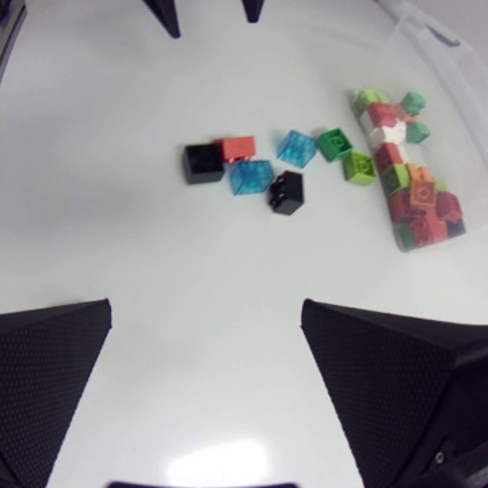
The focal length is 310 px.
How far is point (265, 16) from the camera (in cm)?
42.9
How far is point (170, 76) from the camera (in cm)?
33.2
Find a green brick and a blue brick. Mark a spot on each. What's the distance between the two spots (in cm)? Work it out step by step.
Green brick: at (359, 170), depth ~ 32.3 cm
Blue brick: at (251, 176), depth ~ 27.4 cm
Offset across the image ~ 13.8 cm
Depth offset = 32.3 - 27.4 = 4.9 cm
Total distance = sqrt(offset across the image**2 + depth offset**2) = sqrt(13.8**2 + 4.9**2) = 14.6 cm
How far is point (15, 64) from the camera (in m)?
0.298
